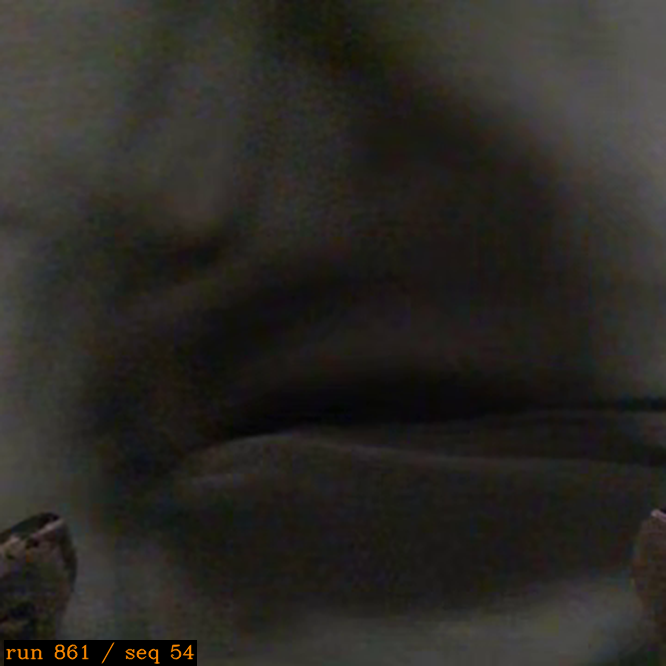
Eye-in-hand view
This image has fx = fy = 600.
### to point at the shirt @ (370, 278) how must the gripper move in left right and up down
4 mm right and 18 mm up

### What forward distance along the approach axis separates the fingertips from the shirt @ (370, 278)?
about 71 mm

